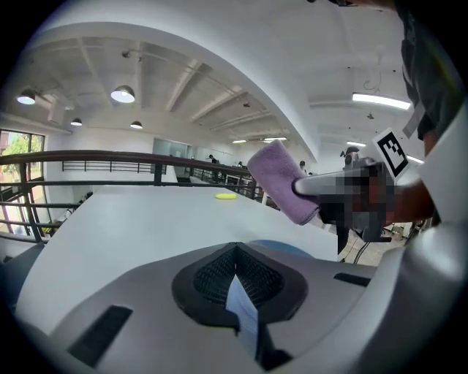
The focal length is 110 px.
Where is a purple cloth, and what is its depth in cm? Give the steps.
Pixel: (272, 166)
Edges: (269, 196), (303, 172)
Span in the image = sqrt((303 - 269)**2 + (196 - 172)**2) = 42 px
Actual span ~ 6.1 cm
Depth = focal length * actual span / span in the image = 110 * 6.1 / 42 = 16.0 cm
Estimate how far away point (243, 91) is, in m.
2.906
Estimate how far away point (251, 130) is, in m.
5.799
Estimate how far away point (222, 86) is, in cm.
280.5
